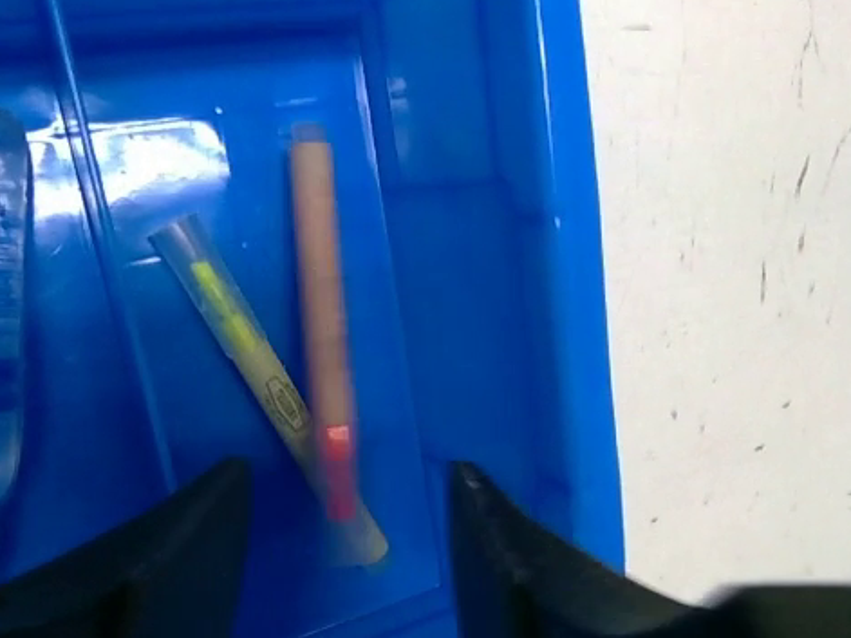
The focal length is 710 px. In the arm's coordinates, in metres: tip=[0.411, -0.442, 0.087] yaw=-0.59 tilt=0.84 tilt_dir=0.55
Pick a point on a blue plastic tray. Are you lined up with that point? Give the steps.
Blue plastic tray: at (566, 315)
Going straight down, the gripper lands at: (268, 428)
Error right in the picture ≈ 0.043 m
Error up in the picture ≈ 0.033 m
Picture right, in the arm's axes = (cos(yaw), sin(yaw)) = (cos(-0.59), sin(-0.59)) = (0.831, -0.556)
Picture up, in the arm's axes = (-sin(yaw), cos(yaw)) = (0.556, 0.831)
Move = error right × picture right + error up × picture up = 0.043 × (0.831, -0.556) + 0.033 × (0.556, 0.831) = (0.054, 0.004) m
Target = tip + move = (0.411, -0.442) + (0.054, 0.004) = (0.465, -0.438) m
Distance to move = √(0.054² + 0.004²) = 0.054 m
Lined up (within 0.02 m)? 0.054 ≥ 0.02, so no
